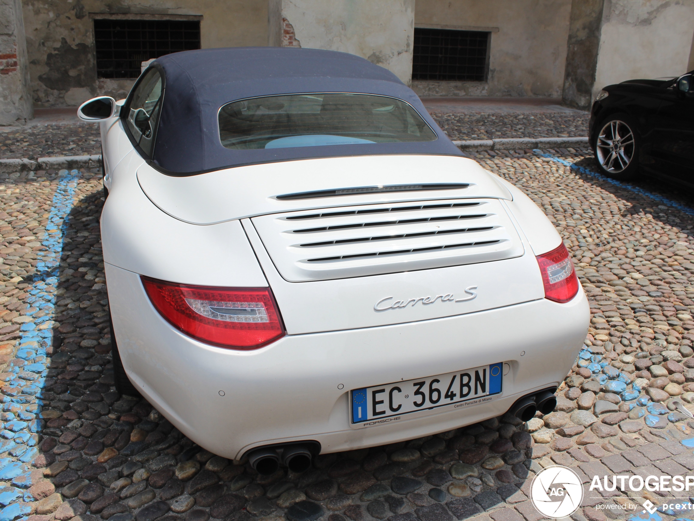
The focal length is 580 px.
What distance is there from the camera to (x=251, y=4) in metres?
11.6

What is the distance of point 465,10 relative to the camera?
1295cm

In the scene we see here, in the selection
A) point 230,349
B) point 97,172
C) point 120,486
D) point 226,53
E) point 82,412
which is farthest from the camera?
point 97,172

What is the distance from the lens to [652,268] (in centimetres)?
432

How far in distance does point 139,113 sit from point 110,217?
4.06 ft

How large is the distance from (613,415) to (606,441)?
0.68 ft

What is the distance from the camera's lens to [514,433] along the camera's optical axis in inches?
102

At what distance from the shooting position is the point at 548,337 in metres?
2.09

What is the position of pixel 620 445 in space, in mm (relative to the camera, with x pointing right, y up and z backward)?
(1171, -790, -2522)

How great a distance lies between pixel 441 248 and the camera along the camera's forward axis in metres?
2.10

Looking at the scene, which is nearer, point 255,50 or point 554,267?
point 554,267

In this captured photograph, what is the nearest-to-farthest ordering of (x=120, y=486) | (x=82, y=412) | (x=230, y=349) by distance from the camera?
(x=230, y=349)
(x=120, y=486)
(x=82, y=412)

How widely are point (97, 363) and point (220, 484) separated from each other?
3.61 ft

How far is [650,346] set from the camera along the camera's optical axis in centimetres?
328

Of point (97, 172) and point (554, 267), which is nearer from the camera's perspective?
point (554, 267)

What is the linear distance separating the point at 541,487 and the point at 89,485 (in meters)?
1.73

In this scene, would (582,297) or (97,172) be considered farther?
(97,172)

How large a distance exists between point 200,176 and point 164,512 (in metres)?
1.27

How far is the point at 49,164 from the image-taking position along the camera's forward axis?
6158mm

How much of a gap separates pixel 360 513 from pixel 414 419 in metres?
0.42

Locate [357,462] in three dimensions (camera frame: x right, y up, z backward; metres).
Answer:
(0.04, -0.82, -2.37)

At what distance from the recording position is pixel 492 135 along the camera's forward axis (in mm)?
7892

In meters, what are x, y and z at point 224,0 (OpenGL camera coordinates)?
(-2.40, 5.10, -11.41)
